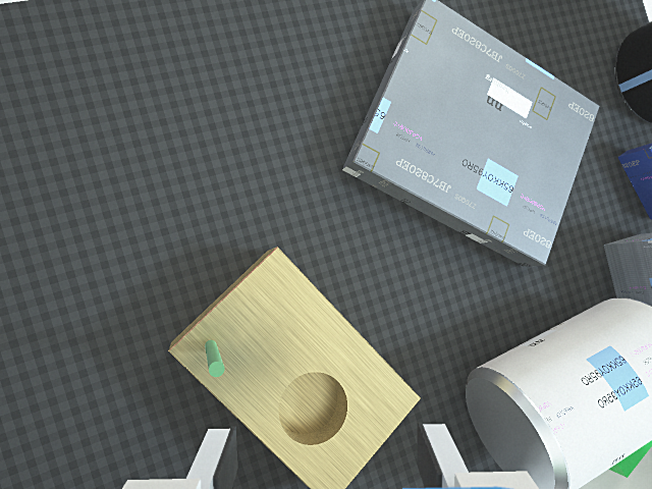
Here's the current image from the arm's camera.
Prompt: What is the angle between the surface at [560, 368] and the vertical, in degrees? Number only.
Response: 37

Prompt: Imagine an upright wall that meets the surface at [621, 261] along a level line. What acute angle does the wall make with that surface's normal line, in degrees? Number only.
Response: 90

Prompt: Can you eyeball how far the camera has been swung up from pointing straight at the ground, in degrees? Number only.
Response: 16

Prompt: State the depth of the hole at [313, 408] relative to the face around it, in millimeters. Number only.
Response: 17

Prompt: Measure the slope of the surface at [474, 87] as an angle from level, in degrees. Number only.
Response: 0

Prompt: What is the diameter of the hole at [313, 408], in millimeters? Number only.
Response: 35

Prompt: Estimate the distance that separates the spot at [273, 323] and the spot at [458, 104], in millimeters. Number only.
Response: 169

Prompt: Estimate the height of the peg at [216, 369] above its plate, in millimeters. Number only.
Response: 61

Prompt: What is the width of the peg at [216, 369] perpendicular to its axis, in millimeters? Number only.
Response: 5

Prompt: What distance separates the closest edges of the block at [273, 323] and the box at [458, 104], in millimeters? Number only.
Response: 66

